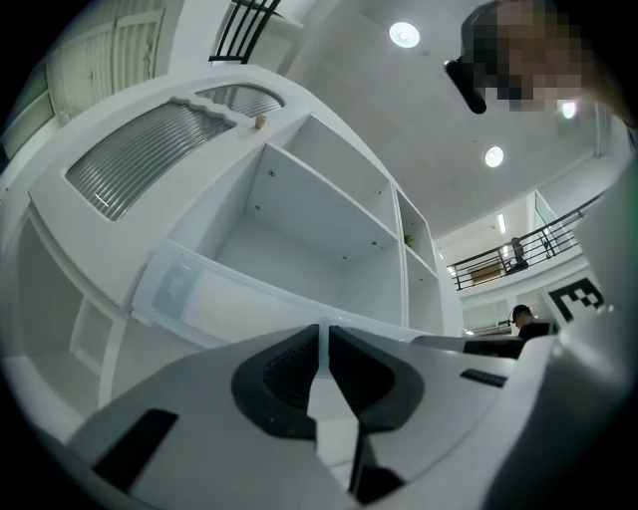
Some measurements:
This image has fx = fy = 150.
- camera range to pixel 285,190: 32.6cm
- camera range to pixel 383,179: 54.2cm
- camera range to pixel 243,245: 38.4cm
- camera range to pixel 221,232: 29.2cm
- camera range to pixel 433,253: 54.8cm
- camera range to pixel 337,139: 45.6cm
